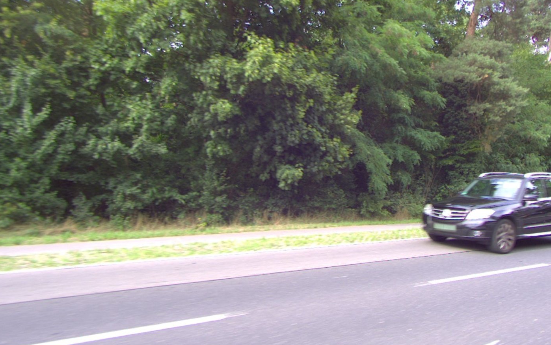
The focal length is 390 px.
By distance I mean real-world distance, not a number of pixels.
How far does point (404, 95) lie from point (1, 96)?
43.3 feet

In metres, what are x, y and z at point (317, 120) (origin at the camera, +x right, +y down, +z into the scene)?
(1.50, -1.78, 13.88)

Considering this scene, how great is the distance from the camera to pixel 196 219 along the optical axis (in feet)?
40.0

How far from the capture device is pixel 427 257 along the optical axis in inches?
279

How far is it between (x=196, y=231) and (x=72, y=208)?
18.3 ft

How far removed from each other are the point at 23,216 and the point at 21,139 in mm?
2135

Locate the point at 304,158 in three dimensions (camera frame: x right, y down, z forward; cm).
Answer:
(105, -47, 1363)

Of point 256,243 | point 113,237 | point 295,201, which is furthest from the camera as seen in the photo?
point 295,201

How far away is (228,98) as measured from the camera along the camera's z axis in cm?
1177

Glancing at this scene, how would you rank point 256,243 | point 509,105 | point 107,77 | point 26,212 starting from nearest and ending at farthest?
point 256,243 → point 26,212 → point 107,77 → point 509,105

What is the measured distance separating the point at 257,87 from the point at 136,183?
6.22m

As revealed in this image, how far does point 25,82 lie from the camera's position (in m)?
11.1

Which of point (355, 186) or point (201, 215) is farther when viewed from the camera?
point (355, 186)

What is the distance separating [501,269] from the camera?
20.8ft

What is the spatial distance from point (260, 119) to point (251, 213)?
335cm

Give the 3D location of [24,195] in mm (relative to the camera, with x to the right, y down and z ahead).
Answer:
(-7263, 658, 11509)

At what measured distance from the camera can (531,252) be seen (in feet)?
25.8

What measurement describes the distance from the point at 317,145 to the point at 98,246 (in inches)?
296

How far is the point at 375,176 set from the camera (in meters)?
15.6

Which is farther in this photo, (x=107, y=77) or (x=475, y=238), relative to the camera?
(x=107, y=77)

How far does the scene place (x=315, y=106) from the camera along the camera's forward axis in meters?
12.7

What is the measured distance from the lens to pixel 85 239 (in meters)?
9.83

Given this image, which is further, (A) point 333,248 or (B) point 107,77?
(B) point 107,77
